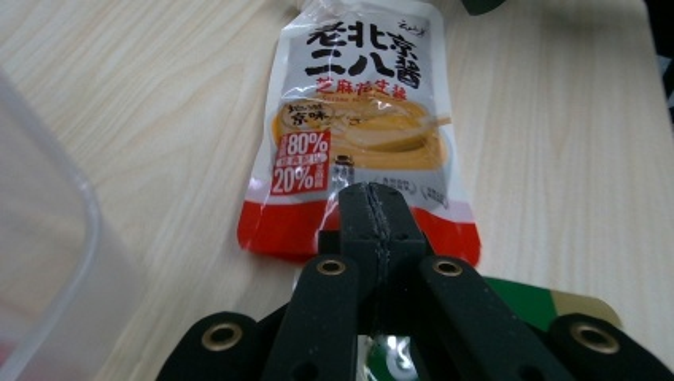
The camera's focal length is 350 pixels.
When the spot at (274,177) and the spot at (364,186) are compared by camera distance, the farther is the spot at (274,177).
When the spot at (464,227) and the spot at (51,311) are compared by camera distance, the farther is the spot at (464,227).
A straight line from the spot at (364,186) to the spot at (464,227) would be 2.0 inches long.
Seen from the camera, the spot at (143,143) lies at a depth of 6.0 inches.
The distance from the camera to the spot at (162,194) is 5.5 inches.
